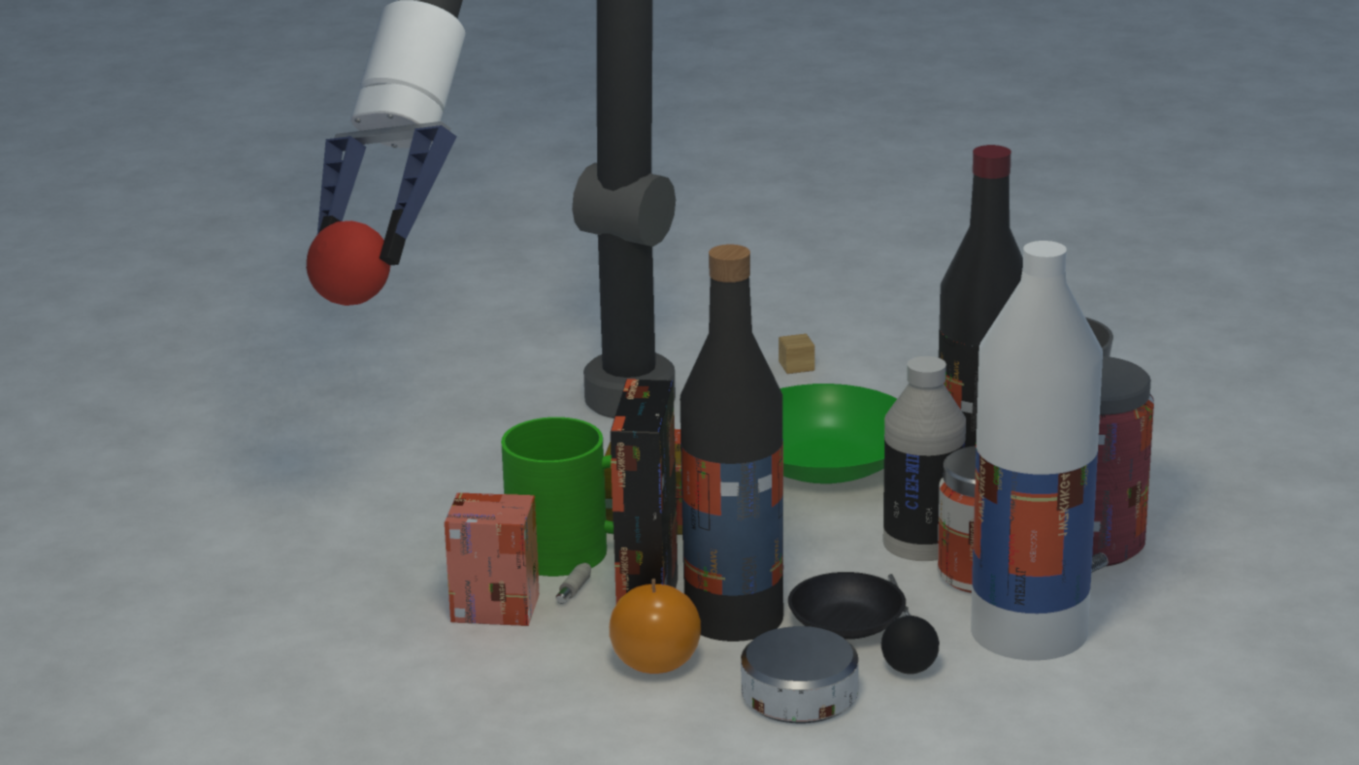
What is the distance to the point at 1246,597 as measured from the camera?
2.06 meters

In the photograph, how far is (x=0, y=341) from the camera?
2539 mm

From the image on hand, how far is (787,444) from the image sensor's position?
2.30 meters

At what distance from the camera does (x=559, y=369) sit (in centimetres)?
245.6

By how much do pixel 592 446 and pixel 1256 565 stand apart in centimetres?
53.1

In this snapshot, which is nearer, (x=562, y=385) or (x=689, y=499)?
(x=689, y=499)

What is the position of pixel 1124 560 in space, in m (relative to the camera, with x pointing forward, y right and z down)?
(2.102, 0.350, 0.140)

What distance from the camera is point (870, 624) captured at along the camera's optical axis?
2.02m

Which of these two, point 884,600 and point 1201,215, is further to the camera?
point 1201,215

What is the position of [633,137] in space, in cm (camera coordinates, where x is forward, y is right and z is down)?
(226.5, -3.9, -20.8)

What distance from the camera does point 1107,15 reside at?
338.6cm

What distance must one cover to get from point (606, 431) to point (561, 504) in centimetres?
26.5

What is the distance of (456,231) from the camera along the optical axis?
108.95 inches

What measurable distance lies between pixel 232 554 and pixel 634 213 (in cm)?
44.4

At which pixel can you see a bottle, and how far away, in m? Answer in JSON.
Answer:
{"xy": [1036, 467], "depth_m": 1.910}

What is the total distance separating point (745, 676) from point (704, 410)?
0.636 feet

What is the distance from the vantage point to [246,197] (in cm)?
286.7

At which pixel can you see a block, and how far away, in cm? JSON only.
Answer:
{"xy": [796, 353], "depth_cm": 242.9}

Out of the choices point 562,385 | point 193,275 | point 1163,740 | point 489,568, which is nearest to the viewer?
point 1163,740
